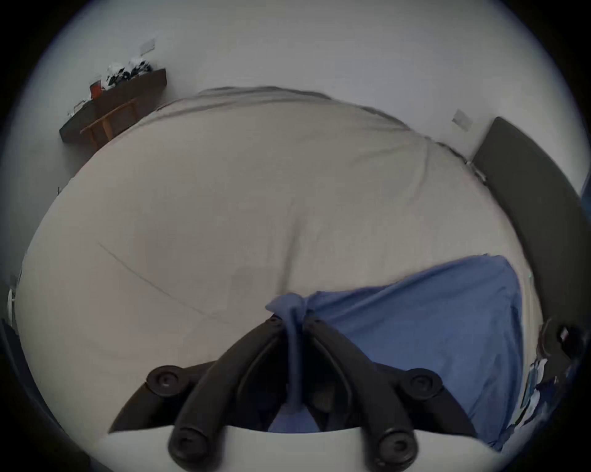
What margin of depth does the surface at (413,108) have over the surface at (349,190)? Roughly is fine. 42cm
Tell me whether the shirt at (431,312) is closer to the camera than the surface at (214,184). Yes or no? Yes
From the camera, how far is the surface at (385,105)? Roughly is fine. 74cm
